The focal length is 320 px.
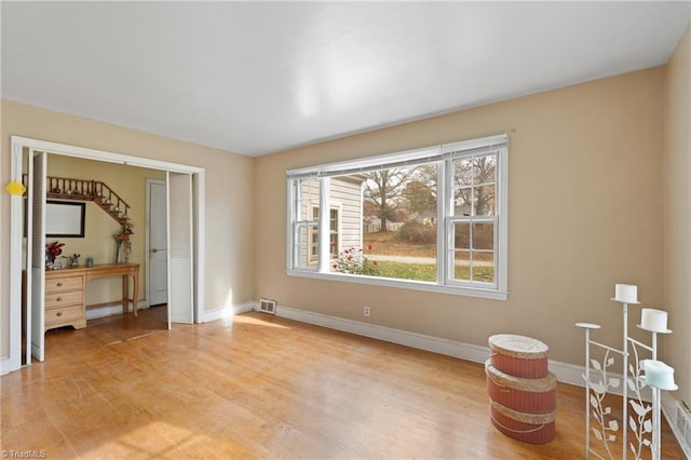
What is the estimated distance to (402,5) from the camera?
6.12ft

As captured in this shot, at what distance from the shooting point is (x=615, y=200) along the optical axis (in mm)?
2652

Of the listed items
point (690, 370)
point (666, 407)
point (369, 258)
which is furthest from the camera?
point (369, 258)

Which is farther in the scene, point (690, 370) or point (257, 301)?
point (257, 301)

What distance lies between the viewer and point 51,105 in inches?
130

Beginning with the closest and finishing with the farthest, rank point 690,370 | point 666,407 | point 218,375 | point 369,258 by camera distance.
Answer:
point 690,370
point 666,407
point 218,375
point 369,258

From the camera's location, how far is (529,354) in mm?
2184

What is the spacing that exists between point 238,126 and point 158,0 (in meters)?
2.22

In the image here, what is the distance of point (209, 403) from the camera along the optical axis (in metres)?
2.55

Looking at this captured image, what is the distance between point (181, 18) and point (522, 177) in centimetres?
301

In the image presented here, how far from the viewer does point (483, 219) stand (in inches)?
130

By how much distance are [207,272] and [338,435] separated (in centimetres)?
351

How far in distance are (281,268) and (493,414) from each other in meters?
3.62

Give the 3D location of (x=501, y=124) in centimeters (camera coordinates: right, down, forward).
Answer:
(154, -104, 319)

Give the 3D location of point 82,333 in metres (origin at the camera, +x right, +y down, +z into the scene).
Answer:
(-3.50, 1.37, 4.30)

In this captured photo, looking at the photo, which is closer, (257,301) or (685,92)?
(685,92)

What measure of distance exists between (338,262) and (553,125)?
3065mm

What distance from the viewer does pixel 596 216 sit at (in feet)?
8.95

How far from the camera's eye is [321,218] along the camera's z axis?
472 cm

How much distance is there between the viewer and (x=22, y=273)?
3486 mm

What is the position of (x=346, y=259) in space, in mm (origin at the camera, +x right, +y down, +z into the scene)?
(8, 440, 4781)

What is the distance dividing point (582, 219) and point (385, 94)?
2067 mm

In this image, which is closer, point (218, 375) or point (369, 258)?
point (218, 375)
